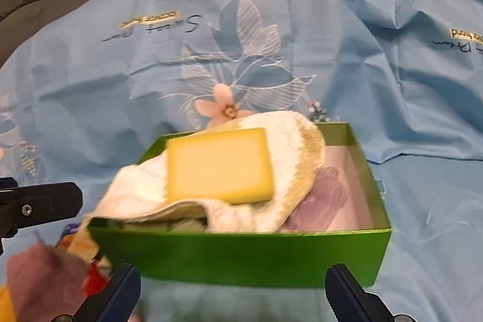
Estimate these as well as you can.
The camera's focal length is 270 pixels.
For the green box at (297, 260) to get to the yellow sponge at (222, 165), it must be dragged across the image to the left.
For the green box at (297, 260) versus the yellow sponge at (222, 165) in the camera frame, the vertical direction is down.
